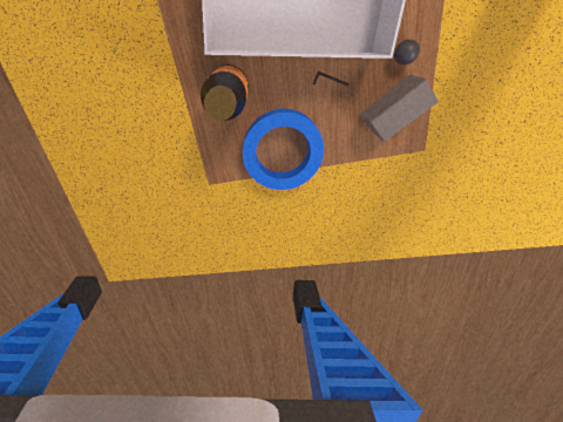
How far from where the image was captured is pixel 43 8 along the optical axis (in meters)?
0.32

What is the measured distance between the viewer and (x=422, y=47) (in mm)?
382

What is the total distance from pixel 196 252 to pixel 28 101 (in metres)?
0.33

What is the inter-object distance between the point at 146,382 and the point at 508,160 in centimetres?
247.4

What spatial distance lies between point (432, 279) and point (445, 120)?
1489 millimetres

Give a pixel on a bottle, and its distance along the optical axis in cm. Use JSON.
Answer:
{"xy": [222, 96], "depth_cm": 27.2}

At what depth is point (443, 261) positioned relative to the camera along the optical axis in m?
1.65

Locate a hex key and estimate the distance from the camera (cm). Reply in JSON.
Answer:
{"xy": [330, 77], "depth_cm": 38.6}

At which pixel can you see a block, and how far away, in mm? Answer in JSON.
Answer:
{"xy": [399, 107], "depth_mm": 372}

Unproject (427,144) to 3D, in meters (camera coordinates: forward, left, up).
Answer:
(0.450, -0.204, 0.094)

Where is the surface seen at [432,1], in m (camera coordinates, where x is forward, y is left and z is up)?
(0.359, -0.168, 0.238)

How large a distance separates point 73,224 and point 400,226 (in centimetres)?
147.7

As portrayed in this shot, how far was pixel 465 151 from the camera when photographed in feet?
1.51

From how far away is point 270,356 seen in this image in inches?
78.27

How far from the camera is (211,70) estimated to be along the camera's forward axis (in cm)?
36.9

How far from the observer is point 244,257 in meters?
0.53

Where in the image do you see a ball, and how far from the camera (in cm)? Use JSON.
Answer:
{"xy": [407, 52], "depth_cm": 35.9}

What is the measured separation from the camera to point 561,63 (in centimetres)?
41.0
